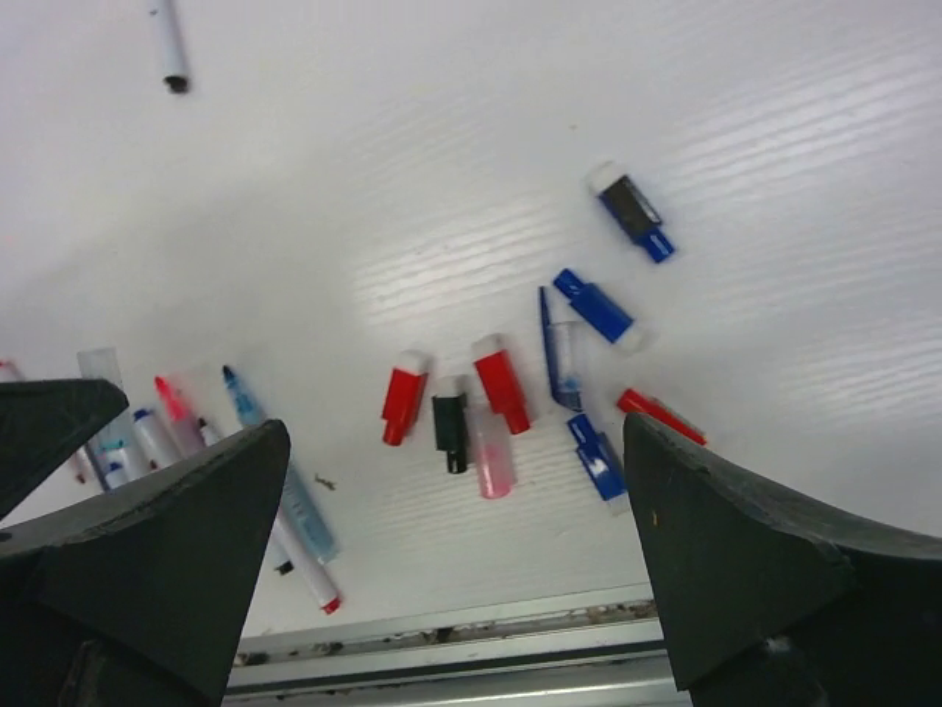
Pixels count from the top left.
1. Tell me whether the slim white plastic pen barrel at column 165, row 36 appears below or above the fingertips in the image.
Above
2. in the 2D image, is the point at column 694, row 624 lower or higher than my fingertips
Lower
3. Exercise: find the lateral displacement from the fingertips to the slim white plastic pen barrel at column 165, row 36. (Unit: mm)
Left 136 millimetres
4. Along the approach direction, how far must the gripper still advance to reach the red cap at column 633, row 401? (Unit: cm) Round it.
~5 centimetres
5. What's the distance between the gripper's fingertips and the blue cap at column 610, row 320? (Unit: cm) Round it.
~9 centimetres
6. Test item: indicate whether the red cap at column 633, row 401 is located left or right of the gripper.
Right
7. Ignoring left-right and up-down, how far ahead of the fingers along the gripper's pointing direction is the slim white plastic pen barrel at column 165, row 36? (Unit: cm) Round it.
~20 centimetres
